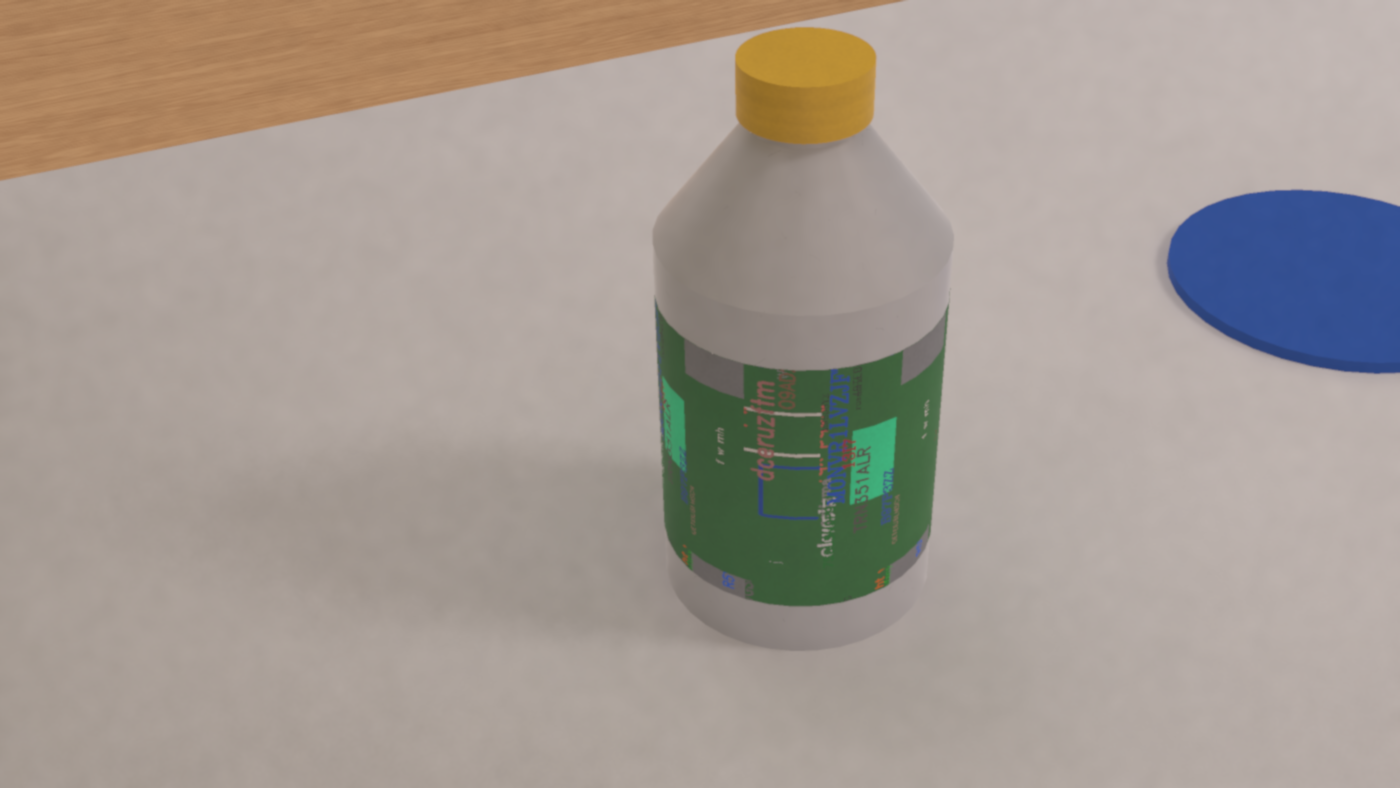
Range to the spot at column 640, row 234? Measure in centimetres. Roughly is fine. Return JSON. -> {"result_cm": 57}
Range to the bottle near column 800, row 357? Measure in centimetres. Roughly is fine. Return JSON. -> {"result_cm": 36}
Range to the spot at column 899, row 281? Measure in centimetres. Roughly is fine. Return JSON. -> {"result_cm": 36}
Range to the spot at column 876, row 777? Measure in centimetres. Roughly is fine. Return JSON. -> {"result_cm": 38}
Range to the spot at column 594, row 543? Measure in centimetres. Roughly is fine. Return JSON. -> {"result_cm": 44}
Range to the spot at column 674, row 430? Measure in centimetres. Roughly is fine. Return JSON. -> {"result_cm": 39}
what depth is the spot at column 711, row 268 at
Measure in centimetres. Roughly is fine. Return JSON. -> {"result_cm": 36}
